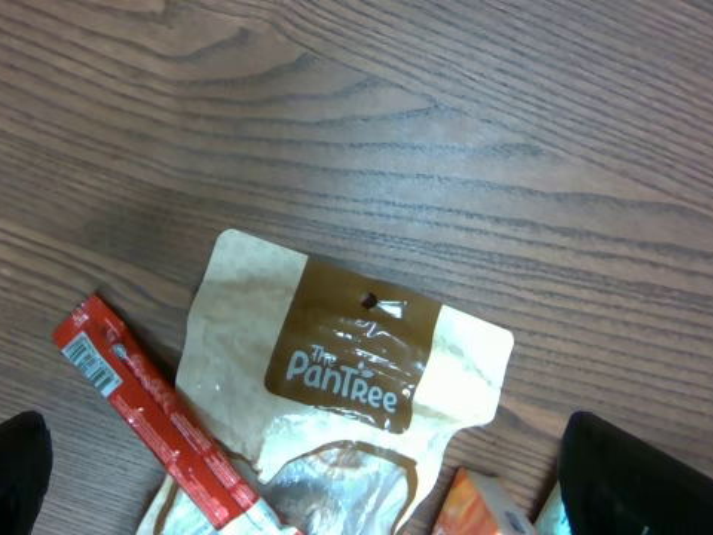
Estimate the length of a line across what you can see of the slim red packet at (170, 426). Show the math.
True size ≈ 2.7 cm
Edge pixels: (148, 446), (189, 410)
Apparent size = √((189 − 148)² + (446 − 410)²) = 55 px
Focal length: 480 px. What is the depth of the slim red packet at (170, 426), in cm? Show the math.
Distance = focal length × true size / apparent size = 480 × 2.7 / 55 = 23.6 cm
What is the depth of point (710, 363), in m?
0.247
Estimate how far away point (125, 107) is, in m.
0.222
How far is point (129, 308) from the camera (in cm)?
23.8
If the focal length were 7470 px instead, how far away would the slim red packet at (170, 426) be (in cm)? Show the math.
Distance = focal length × true size / apparent size = 7470 × 2.7 / 55 = 366.7 cm
